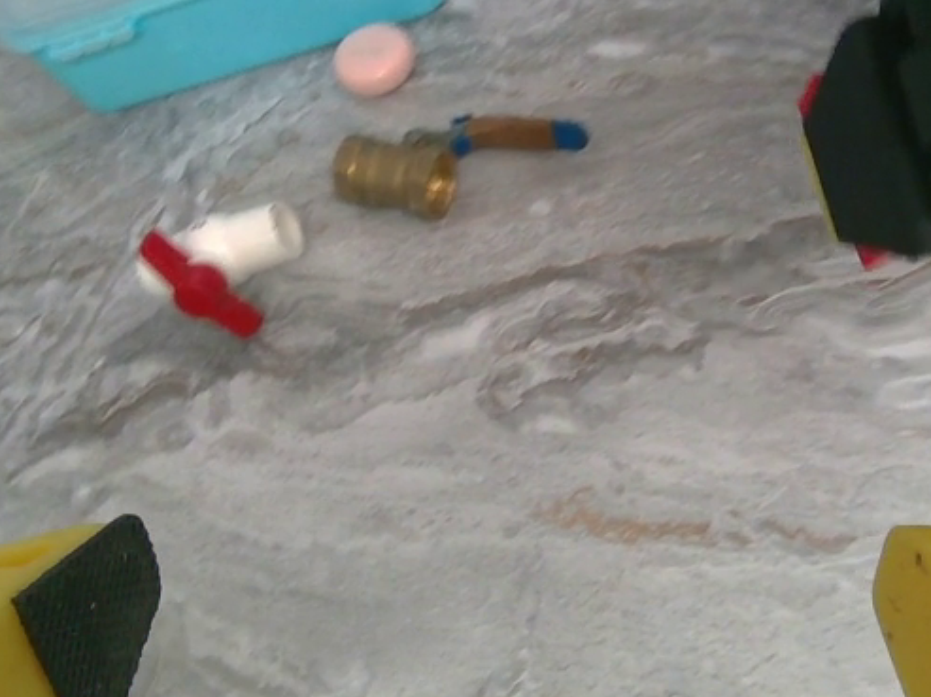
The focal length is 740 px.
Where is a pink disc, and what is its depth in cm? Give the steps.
Position in the image: (376, 59)
Edge pixels: (347, 88), (403, 32)
Apparent size = √((403 − 347)² + (88 − 32)²) = 79 px
Physical size ≈ 4.7 cm
Distance = focal length × physical size / apparent size = 740 × 4.7 / 79 = 44.0 cm
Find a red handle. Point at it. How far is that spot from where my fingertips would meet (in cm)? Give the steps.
Where the fingertips would meet: pixel (506, 567), depth ≈ 9.3 cm
Red handle: pixel (204, 295), depth ≈ 35.1 cm
Forward = object depth − fingertip depth = 35.1 − 9.3 = 25.8 cm
Right of the fingertips ≈ -14.0 cm
Down from the fingertips ≈ -3.2 cm
Total distance = √(forward² + right² + down²) = √(25.8² + (-14.0)² + (-3.2)²) = 29.5 cm
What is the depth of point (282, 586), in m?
0.32
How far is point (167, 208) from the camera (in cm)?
43.8
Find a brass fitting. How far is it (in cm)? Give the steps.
Position in the image: (376, 174)
Edge pixels: (332, 170), (456, 184)
Apparent size = √((456 − 332)² + (184 − 170)²) = 125 px
Physical size ≈ 6.4 cm
Distance = focal length × physical size / apparent size = 740 × 6.4 / 125 = 37.9 cm
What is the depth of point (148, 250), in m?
0.34
